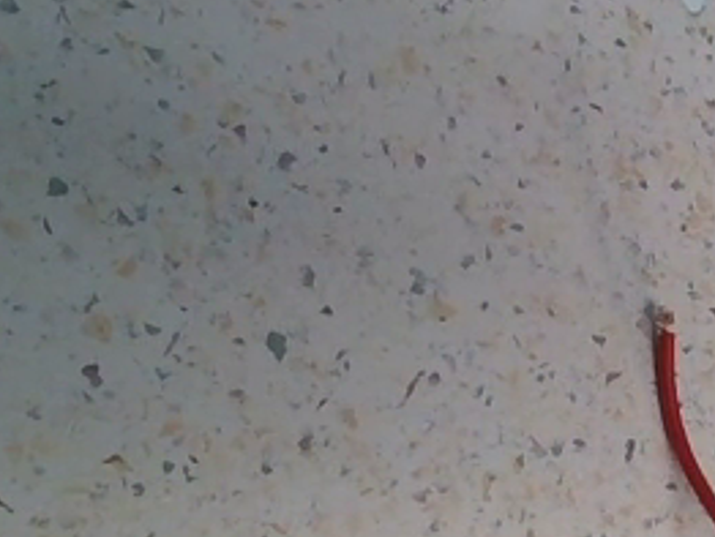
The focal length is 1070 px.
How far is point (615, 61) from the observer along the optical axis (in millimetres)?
203

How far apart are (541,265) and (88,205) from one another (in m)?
0.079

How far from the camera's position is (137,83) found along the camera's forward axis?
6.33 inches

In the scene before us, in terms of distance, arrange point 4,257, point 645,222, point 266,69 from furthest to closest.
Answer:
point 645,222, point 266,69, point 4,257

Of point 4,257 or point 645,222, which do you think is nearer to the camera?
point 4,257

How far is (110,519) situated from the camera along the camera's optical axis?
15.1cm

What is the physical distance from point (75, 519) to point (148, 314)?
30mm

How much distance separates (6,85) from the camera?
0.153 meters

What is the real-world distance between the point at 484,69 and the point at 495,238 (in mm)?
30

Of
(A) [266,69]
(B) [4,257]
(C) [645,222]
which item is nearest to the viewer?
(B) [4,257]

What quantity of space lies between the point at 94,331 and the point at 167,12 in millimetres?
49

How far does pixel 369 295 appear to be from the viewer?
6.83 inches

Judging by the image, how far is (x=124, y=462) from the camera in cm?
15.3

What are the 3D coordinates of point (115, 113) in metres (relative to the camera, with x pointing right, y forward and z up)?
(-0.034, 0.159, 0.022)

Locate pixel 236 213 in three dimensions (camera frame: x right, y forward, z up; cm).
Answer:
(-1.8, 16.5, 0.8)

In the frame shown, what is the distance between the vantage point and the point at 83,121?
0.156 meters

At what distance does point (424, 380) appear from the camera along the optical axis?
17.6 cm

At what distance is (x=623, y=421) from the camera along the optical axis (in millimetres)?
194

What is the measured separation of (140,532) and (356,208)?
6.0cm

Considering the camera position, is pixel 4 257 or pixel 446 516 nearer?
pixel 4 257

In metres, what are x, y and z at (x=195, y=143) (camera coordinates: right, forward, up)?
(-0.024, 0.163, 0.018)

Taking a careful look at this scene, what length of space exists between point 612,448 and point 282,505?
2.59 inches

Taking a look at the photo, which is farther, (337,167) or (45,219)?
(337,167)
